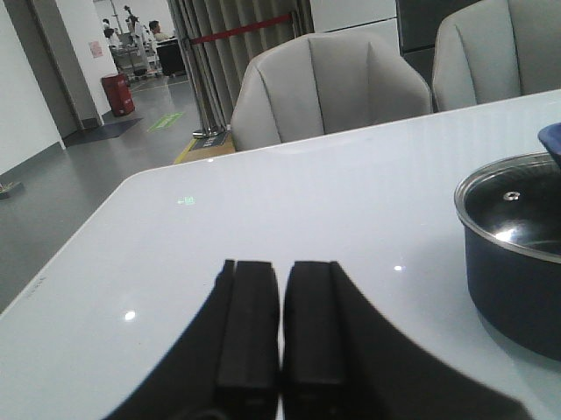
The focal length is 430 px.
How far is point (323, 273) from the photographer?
0.107 m

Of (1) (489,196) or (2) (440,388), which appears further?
(1) (489,196)

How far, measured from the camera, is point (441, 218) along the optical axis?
487 mm

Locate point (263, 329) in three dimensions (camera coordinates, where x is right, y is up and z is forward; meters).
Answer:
(-0.004, -0.028, 0.086)

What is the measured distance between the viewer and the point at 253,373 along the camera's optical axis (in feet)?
0.248

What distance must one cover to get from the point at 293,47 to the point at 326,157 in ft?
1.624

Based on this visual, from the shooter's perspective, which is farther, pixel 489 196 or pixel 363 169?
pixel 363 169

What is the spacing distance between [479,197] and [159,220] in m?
0.449

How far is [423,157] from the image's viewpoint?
662 millimetres

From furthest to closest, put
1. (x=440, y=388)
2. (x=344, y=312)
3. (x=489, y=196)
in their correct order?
(x=489, y=196)
(x=344, y=312)
(x=440, y=388)

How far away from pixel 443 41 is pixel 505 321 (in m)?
0.917

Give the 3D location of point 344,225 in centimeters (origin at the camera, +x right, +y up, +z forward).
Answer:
(7.6, -4.2, 52.0)

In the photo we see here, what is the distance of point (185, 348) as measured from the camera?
0.078m

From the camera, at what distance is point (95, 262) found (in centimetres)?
53.6

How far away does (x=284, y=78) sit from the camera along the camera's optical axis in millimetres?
1112

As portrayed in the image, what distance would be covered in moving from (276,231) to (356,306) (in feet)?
1.491

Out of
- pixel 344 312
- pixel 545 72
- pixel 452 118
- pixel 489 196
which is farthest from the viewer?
pixel 545 72

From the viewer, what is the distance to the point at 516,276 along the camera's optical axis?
0.274 m

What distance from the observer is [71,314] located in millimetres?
453

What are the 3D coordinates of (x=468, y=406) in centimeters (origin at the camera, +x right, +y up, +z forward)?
(2.6, -3.0, 6.1)

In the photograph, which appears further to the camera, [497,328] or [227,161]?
[227,161]

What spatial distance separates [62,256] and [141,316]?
18.5 centimetres

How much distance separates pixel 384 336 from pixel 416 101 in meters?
1.013
